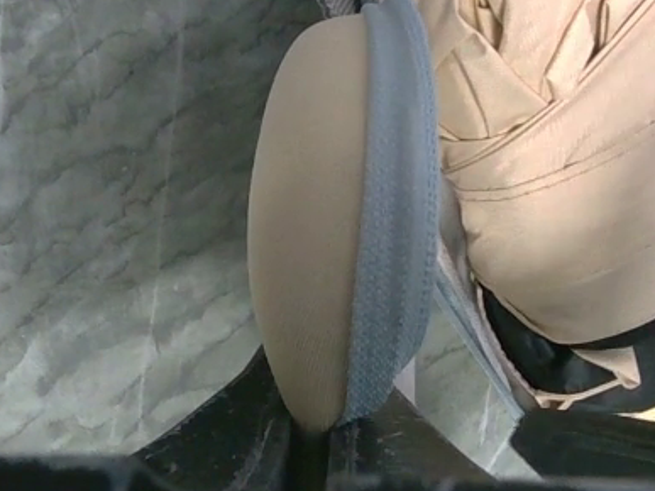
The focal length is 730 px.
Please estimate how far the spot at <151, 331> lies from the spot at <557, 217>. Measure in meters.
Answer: ~0.098 m
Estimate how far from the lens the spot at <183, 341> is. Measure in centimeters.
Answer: ~18.0 cm
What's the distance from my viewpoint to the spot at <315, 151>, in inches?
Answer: ~3.5 in
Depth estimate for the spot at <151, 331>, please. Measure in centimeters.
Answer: ~17.5 cm
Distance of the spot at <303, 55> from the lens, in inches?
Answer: ~3.9 in
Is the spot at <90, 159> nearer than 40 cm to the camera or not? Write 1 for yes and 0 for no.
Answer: 1
